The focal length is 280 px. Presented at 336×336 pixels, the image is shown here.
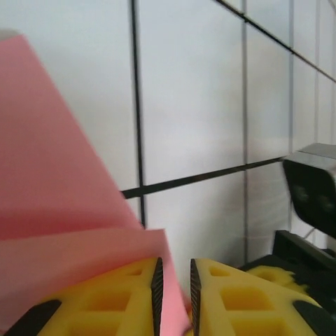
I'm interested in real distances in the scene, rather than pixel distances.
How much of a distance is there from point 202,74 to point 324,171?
78 mm

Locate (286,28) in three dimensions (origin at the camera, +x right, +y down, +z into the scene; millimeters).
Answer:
(107, -125, 246)

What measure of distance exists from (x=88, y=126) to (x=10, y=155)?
0.03 m

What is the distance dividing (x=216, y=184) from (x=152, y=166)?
55 mm

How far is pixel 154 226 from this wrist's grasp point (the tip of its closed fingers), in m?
0.04

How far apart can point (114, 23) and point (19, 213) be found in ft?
0.25

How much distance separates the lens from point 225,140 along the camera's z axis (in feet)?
0.56

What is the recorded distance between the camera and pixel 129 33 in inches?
4.34

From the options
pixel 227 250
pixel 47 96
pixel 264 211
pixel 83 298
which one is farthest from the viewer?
pixel 264 211

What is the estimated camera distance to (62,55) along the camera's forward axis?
9.0 cm

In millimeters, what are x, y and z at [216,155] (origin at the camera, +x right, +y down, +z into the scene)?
(29, -8, 163)

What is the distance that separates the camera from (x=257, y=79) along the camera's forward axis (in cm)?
20.2

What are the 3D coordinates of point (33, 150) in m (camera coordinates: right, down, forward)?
(-0.040, -0.005, 0.084)

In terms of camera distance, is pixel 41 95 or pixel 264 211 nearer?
pixel 41 95

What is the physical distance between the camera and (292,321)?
0.06 meters

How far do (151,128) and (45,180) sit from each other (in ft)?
0.17

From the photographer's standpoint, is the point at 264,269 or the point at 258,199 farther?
the point at 258,199

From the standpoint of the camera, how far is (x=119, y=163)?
0.357ft

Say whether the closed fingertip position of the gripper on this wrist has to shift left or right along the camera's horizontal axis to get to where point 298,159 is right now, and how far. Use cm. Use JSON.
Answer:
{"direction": "right", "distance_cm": 6.6}

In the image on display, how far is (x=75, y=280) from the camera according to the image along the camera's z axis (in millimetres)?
92

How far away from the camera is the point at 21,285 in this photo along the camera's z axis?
81 millimetres

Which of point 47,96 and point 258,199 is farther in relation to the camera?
point 258,199

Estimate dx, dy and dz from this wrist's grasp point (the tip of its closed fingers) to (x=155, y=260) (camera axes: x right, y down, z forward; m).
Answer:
(-0.007, -0.006, -0.006)

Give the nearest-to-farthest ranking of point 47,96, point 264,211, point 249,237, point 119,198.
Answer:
point 47,96 < point 119,198 < point 249,237 < point 264,211

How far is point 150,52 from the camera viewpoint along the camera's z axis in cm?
11.9

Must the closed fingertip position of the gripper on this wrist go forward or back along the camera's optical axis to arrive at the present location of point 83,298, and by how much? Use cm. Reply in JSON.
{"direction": "back", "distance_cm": 2.7}
